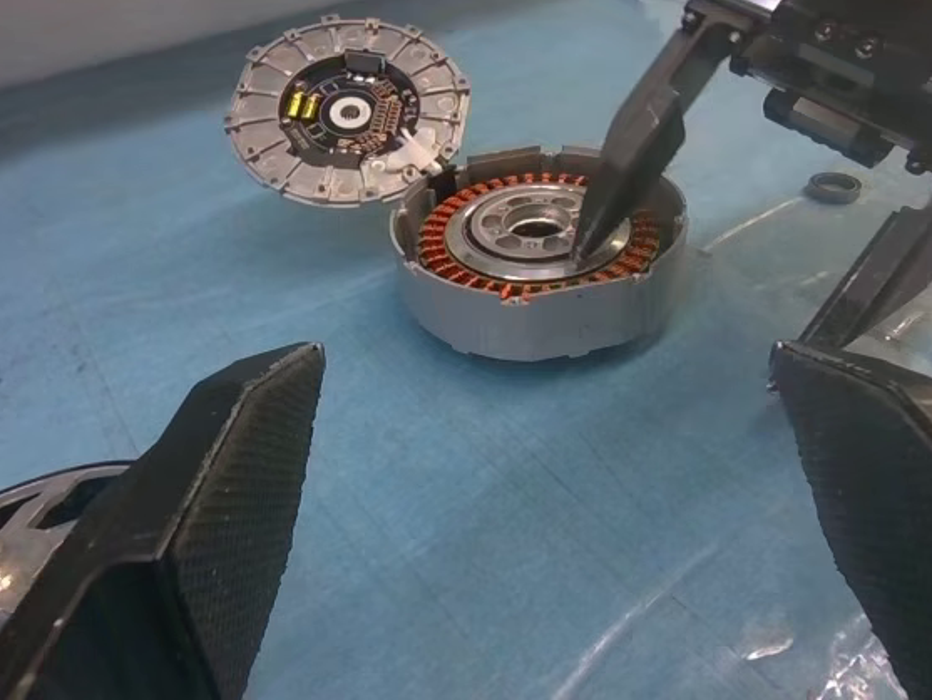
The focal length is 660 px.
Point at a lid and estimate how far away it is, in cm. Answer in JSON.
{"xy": [350, 106], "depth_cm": 25.6}
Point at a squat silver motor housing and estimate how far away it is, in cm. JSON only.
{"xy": [569, 322], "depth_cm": 18.8}
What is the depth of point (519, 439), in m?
0.181
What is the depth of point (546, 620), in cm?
14.1
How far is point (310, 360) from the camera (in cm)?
9.8
